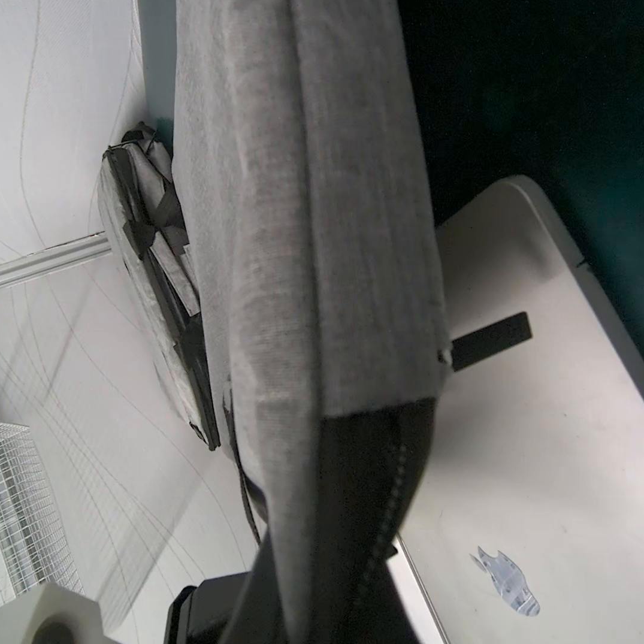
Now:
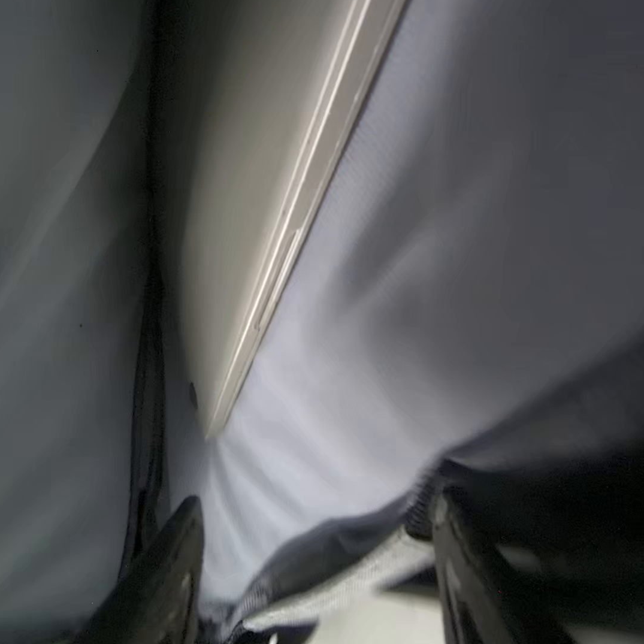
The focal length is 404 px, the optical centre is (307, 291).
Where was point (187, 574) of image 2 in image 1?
on the gripper
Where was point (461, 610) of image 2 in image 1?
on the gripper
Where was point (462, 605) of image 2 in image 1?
on the gripper
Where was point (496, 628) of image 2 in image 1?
on the gripper
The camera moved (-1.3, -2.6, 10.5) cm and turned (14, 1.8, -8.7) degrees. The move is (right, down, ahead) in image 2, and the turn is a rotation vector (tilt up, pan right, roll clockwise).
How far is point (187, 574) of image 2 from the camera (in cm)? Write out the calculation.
Match in image 1: it moves with the camera, so can't triangulate
Depth by eye ≈ 8.1 cm
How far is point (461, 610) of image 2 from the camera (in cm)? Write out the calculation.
Match in image 1: it moves with the camera, so can't triangulate
Depth by eye ≈ 6.1 cm
